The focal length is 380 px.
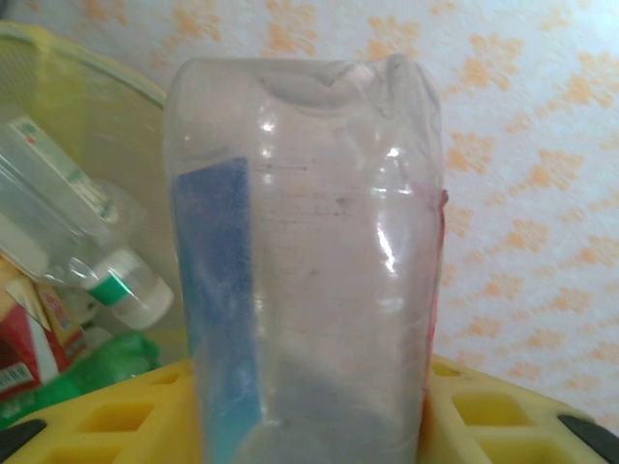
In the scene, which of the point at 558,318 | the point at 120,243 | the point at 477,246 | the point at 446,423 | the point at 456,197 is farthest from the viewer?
the point at 558,318

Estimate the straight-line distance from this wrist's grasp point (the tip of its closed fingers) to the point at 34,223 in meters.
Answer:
0.211

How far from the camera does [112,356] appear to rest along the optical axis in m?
0.262

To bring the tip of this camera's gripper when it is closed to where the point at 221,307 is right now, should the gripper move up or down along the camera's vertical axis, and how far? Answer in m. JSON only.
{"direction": "up", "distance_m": 0.020}

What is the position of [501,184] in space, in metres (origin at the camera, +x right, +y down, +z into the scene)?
(0.221, -0.055, 0.425)

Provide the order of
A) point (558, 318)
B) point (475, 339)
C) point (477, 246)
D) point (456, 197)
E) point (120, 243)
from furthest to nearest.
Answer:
point (475, 339), point (558, 318), point (477, 246), point (456, 197), point (120, 243)

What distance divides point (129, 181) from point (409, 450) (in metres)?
0.302

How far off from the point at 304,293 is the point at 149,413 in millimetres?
36

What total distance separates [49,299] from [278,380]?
244 mm

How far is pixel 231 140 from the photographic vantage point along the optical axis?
0.075 meters

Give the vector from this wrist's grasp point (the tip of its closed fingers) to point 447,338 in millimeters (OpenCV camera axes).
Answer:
(232, 139, 527)

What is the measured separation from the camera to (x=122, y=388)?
2.91 inches

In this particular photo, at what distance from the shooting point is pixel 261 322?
7.1cm

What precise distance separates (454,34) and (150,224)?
31.7 centimetres

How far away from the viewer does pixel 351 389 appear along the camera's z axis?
69mm

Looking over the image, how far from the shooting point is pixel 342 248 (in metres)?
0.071

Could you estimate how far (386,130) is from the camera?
0.078 m

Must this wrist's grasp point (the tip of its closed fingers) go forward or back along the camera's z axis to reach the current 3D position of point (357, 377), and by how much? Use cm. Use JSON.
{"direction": "back", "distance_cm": 2.4}

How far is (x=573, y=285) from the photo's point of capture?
50.4cm

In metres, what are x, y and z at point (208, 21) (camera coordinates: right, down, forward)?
(-0.093, -0.203, 0.363)

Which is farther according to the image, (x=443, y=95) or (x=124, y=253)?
(x=443, y=95)

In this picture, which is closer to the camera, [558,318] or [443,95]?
[443,95]

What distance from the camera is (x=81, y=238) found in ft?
0.765

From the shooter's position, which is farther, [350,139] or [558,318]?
[558,318]

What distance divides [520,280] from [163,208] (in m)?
0.463

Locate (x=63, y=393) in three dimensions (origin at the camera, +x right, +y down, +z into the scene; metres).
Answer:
(-0.164, 0.109, 0.255)

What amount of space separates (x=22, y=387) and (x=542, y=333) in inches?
25.16
